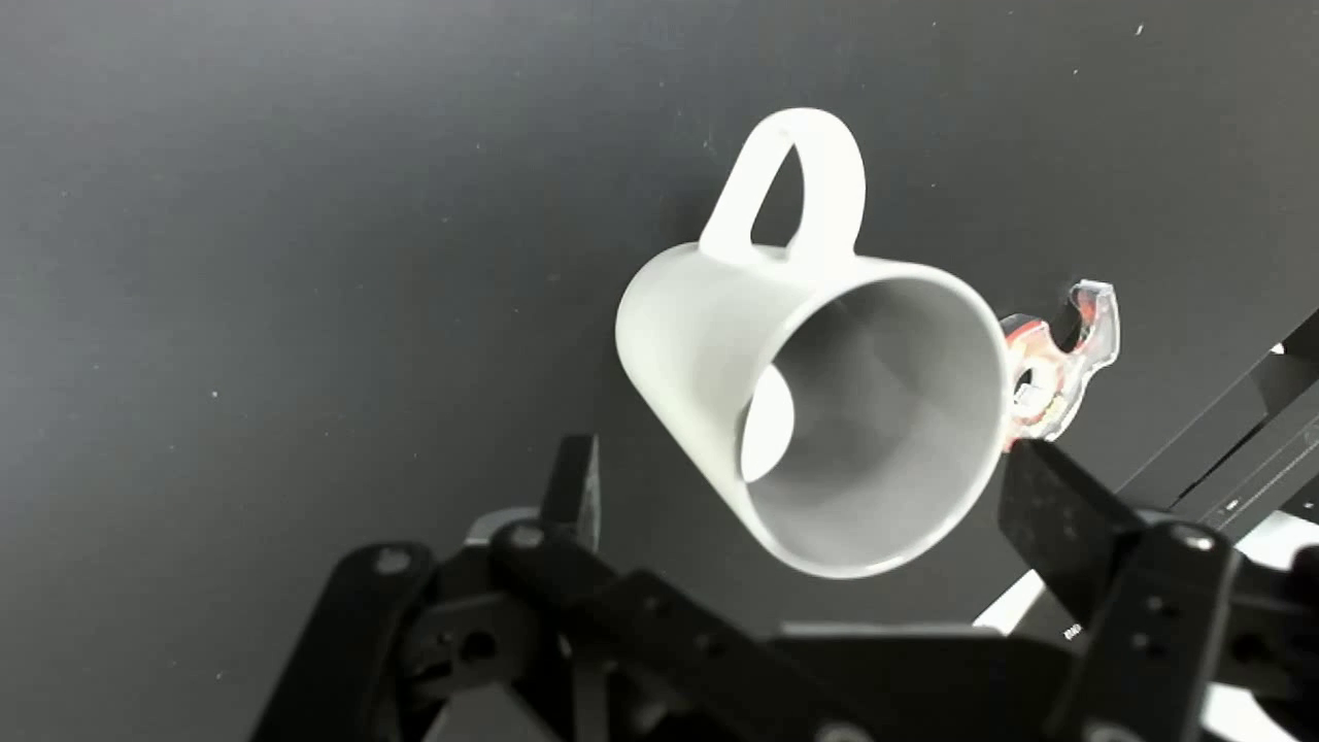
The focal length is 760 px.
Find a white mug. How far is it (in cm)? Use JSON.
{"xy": [812, 353], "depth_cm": 28.5}
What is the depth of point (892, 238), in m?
0.330
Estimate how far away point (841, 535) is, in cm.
21.9
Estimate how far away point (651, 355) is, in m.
0.253
